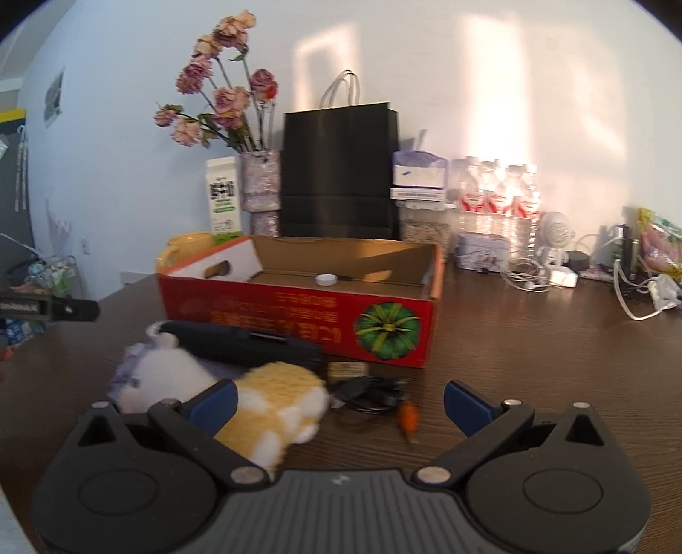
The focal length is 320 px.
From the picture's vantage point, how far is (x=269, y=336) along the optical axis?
24.9 cm

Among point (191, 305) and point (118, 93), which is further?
point (118, 93)

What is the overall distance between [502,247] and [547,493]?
1.960ft

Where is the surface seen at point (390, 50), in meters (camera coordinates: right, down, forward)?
(0.114, -0.609, 0.563)

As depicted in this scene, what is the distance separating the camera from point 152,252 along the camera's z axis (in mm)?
1074

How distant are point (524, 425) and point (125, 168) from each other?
1.432 meters

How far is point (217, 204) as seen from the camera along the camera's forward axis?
0.679 m

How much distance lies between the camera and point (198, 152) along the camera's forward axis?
0.843 metres

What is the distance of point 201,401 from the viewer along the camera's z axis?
0.311ft

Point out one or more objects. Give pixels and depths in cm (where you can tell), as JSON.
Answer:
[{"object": "red cardboard box", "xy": [299, 315], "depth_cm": 30.4}, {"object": "white-and-yellow plush toy", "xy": [243, 396]}, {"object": "tin", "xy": [484, 252], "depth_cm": 56.1}, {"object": "long black pouch", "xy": [243, 341], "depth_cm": 23.7}]

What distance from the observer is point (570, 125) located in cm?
48.9

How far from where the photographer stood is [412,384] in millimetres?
273

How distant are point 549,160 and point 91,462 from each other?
811 millimetres

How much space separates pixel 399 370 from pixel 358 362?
0.040 meters

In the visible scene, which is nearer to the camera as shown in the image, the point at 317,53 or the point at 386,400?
the point at 386,400

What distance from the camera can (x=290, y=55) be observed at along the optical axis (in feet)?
2.089

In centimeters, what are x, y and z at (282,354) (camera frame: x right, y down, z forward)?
(-4.6, 3.6, 23.7)
